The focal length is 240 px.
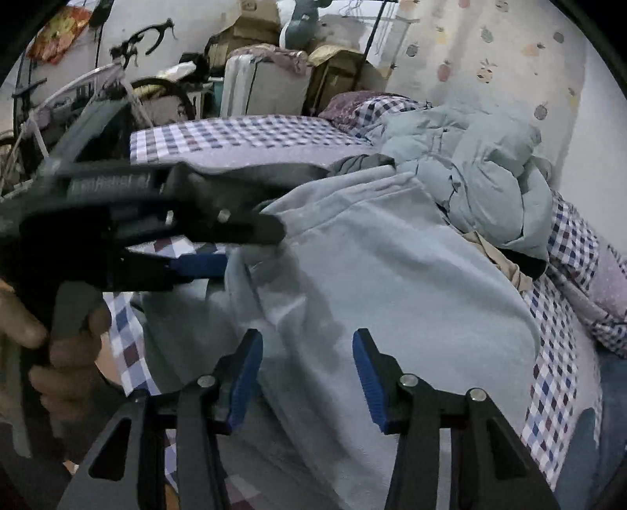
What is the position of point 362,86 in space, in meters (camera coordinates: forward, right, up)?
(1.163, 0.340, 1.167)

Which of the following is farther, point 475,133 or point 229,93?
point 229,93

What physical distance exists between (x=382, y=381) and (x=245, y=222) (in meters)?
0.103

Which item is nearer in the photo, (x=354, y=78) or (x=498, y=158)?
(x=498, y=158)

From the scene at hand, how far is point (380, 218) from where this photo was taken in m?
0.201

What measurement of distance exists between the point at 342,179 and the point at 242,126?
1.811 ft

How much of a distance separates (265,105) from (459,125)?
939 mm

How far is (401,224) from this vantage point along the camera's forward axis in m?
0.205

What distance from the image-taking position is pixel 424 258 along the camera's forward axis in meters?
0.186

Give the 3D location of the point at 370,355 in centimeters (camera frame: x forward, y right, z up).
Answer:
(9.5, 2.6, -3.5)

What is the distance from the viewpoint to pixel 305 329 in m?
0.156

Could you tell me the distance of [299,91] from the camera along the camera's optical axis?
105.9 centimetres

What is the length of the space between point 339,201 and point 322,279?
0.075m

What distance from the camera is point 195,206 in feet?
0.340

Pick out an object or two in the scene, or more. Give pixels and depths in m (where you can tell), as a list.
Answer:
- bicycle (118, 86)
- suitcase (259, 86): 0.917 m
- jacket (490, 176): 0.369 m
- trousers (392, 282): 0.183 m
- beige garment (506, 263): 0.282 m

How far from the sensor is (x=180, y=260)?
16.0 cm

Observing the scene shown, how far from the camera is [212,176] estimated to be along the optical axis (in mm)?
259
